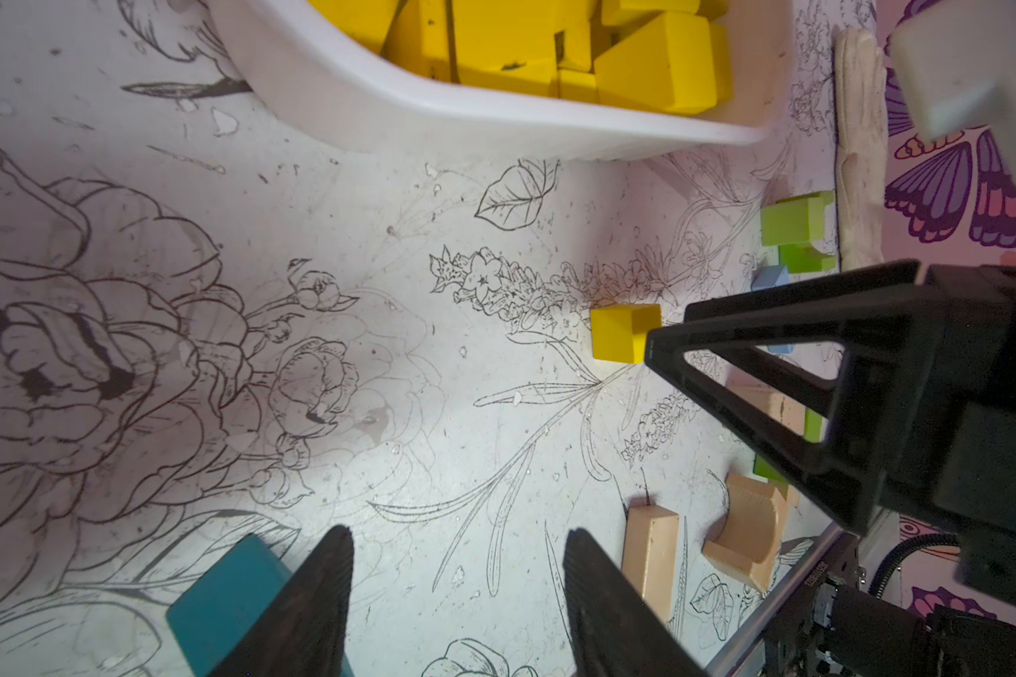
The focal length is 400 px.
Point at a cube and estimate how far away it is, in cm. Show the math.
Location: (624, 322)
Opposite edges: (626, 304), (626, 362)
Apparent size = 362 - 304 = 58 px
True size ≈ 2.7 cm
Depth = focal length × true size / apparent size = 400 × 2.7 / 58 = 18.6 cm
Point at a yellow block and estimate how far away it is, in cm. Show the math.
Location: (416, 49)
Opposite edges: (387, 37), (448, 33)
Apparent size = √((448 - 387)² + (37 - 33)²) = 61 px
True size ≈ 2.0 cm
Depth = focal length × true size / apparent size = 400 × 2.0 / 61 = 13.1 cm
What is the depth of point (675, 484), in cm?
25.7
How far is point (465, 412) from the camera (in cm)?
17.0
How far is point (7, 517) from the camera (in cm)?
9.9
